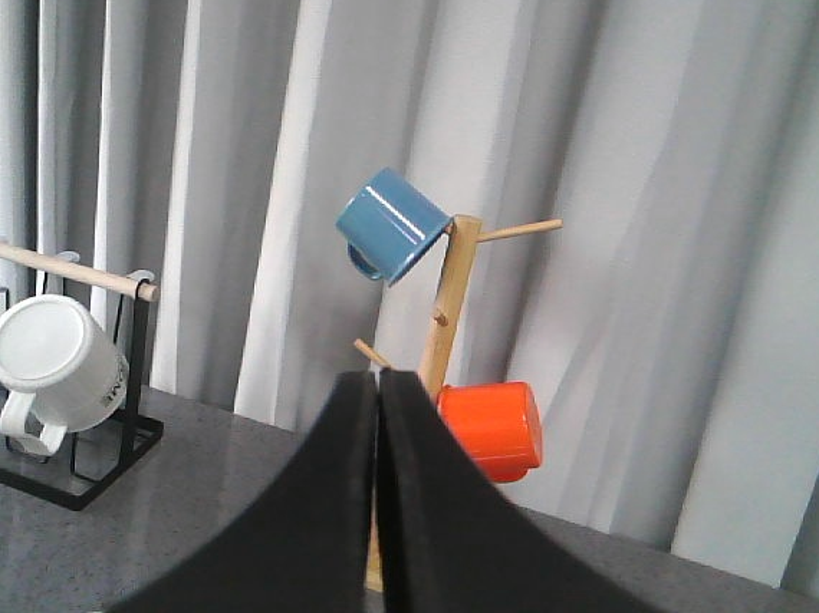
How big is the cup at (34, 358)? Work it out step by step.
Actual span ≈ 11.6 cm
Endpoints: (2, 316), (88, 428)
Apparent span = sqrt((88 - 2)^2 + (428 - 316)^2) = 141 px
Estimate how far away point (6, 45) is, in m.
0.71
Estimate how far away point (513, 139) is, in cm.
62.9
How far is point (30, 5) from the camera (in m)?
0.71
